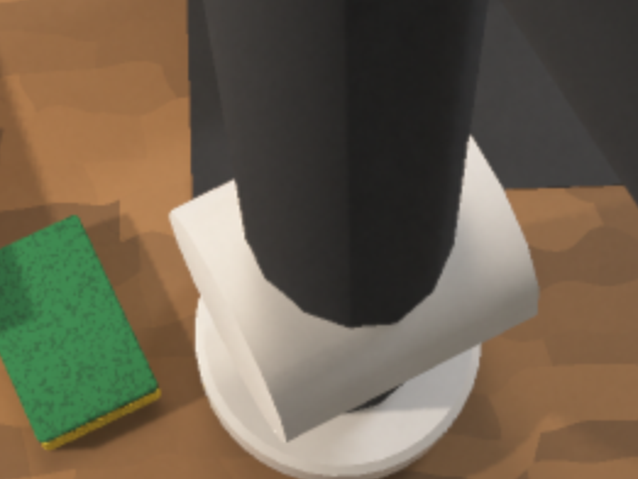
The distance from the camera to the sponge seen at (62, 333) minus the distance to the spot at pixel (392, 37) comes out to 347 mm.
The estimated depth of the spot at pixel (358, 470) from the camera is 707 mm.
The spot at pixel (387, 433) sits 709 mm from the camera.
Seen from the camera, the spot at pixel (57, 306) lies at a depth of 729 mm.
